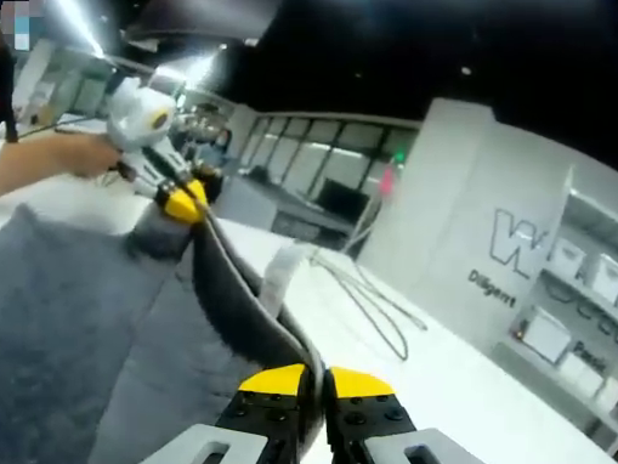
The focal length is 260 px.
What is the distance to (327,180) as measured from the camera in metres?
4.27

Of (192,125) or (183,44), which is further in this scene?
(192,125)

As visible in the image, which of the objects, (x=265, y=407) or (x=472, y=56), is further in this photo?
(x=472, y=56)

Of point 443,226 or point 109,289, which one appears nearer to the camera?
point 109,289

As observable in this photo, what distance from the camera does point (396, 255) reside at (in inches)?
98.41

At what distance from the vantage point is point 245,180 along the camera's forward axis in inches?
102.29

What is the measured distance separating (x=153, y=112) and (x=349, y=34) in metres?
2.97

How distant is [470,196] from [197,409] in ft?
8.82

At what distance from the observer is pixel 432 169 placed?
2405 mm

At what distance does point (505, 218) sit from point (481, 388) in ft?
7.19

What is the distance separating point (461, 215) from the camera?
221.3cm

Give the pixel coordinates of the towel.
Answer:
(38, 323)

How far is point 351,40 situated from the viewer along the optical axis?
2.34m

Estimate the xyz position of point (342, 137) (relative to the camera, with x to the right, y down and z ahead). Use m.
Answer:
(0.625, -1.744, 4.531)

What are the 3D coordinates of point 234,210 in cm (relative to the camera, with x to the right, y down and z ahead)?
(-76.5, -22.6, 260.0)

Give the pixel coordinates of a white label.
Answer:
(278, 272)

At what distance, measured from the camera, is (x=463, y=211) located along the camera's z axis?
7.251ft

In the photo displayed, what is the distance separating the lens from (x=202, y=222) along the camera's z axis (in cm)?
28.3

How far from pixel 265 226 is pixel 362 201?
5.075ft
